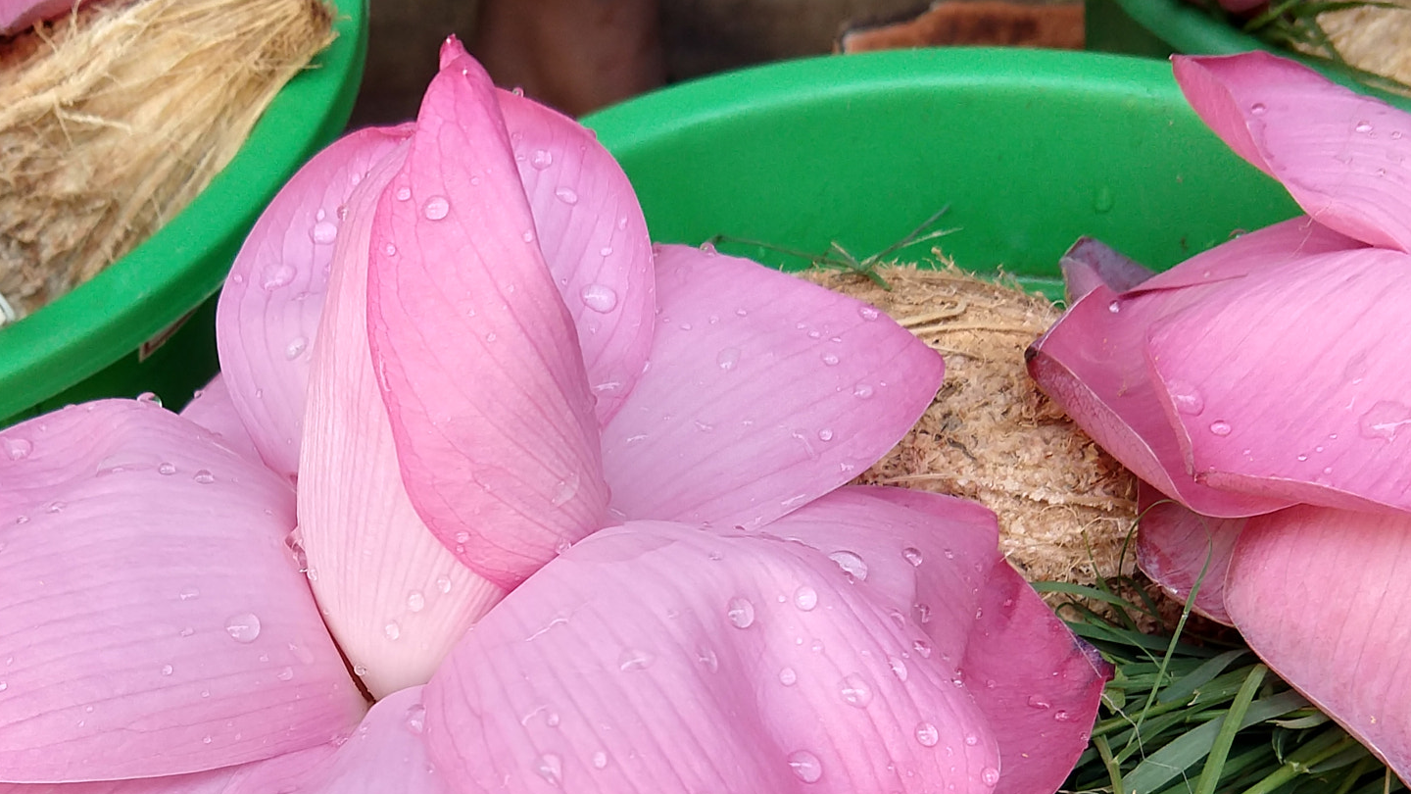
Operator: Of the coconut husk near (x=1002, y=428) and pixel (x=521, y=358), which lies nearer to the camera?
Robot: pixel (x=521, y=358)
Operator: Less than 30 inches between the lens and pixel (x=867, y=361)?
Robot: Yes
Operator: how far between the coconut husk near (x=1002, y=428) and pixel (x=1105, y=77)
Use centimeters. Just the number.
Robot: 13
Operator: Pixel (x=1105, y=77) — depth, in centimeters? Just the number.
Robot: 47
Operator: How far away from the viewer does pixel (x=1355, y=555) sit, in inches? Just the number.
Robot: 13
